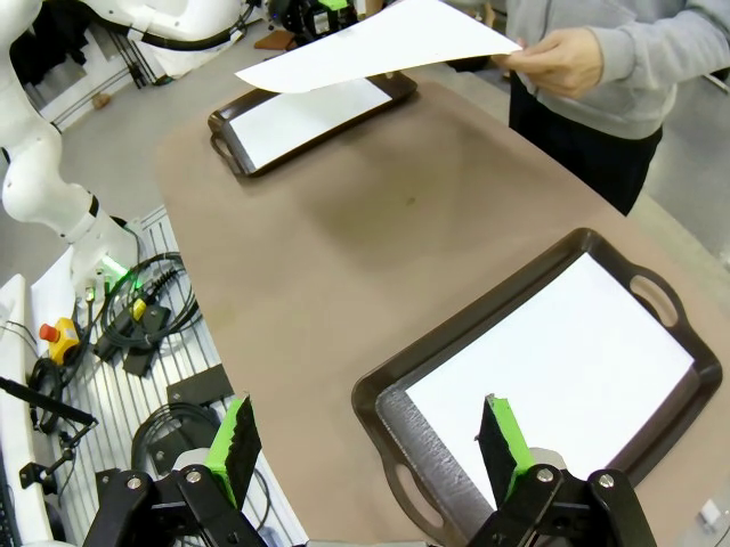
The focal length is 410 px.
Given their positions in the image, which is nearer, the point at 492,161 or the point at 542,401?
the point at 542,401

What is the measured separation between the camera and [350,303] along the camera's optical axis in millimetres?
543

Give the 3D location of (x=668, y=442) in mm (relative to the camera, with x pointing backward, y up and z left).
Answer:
(-344, -173, -335)

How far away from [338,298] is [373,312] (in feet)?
0.18

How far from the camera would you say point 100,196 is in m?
2.34

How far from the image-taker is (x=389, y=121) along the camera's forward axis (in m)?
0.72

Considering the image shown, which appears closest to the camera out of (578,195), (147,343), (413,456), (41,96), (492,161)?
(413,456)

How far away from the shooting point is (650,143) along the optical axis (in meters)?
0.64

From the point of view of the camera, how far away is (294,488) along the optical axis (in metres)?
0.43

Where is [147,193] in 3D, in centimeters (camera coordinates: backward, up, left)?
(-221.5, 56.8, 132.2)

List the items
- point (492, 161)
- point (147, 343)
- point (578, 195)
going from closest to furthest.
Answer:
1. point (578, 195)
2. point (492, 161)
3. point (147, 343)

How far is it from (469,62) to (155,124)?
2.26 meters

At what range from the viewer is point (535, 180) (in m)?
0.59

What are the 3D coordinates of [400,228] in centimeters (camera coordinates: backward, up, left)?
(-59.0, 8.4, -5.1)

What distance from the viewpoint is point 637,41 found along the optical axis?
387mm

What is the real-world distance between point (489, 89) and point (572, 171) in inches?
64.77

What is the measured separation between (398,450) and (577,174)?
66.8 cm

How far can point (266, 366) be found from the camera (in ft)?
1.70

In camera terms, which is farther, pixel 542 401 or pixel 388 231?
pixel 388 231

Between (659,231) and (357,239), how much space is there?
1.59m

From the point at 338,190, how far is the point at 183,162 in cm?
39.3

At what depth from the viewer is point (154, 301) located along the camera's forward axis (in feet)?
2.63

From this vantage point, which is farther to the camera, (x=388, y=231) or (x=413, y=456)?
(x=388, y=231)
